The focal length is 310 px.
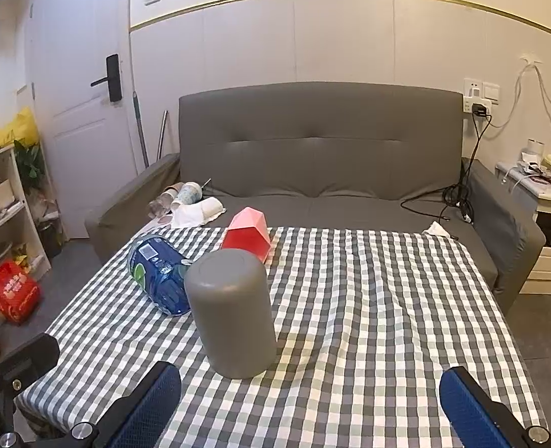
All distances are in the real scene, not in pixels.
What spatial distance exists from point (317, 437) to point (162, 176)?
4.003ft

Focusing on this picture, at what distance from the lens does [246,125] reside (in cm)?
120.5

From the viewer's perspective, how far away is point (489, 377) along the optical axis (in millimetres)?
214

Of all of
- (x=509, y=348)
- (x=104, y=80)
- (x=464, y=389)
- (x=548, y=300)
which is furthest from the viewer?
(x=104, y=80)

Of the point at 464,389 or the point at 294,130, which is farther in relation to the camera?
the point at 294,130

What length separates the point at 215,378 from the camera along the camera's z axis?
25.9 cm

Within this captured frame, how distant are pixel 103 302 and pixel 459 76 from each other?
1.377m

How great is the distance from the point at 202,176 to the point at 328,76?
66.2 cm

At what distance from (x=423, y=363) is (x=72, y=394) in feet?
1.179

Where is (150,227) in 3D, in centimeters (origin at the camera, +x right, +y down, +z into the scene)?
(-46.6, 0.0, 109.4)

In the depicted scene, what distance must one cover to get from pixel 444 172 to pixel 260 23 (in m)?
0.962

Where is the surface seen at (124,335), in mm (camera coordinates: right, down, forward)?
(-181, 121, 319)

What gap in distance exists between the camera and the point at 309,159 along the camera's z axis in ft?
3.875

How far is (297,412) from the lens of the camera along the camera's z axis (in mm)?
214

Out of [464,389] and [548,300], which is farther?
[548,300]

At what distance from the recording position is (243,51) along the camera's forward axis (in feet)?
3.879

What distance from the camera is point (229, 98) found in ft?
3.910

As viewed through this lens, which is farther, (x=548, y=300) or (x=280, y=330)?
(x=548, y=300)

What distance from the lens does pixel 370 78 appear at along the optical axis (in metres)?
1.124

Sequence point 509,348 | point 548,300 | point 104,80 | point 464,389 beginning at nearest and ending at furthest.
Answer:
point 464,389, point 509,348, point 548,300, point 104,80

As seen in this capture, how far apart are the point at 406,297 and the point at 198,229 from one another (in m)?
0.369

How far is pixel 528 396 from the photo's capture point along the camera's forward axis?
18.2 centimetres

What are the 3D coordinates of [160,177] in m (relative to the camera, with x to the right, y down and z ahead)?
(-0.478, -0.204, 1.229)
